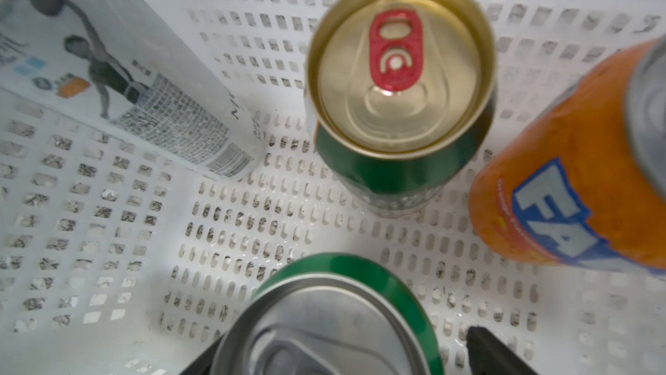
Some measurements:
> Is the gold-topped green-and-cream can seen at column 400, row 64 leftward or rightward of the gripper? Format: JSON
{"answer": "right"}
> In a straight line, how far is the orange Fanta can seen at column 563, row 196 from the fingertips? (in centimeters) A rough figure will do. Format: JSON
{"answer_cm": 9}
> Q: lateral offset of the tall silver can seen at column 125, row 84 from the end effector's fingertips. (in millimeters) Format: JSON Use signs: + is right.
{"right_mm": -82}
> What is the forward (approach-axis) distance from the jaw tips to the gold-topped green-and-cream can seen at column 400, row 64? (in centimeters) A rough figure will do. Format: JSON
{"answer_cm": 1}
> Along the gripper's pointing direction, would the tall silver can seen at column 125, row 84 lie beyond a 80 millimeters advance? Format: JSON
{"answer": false}
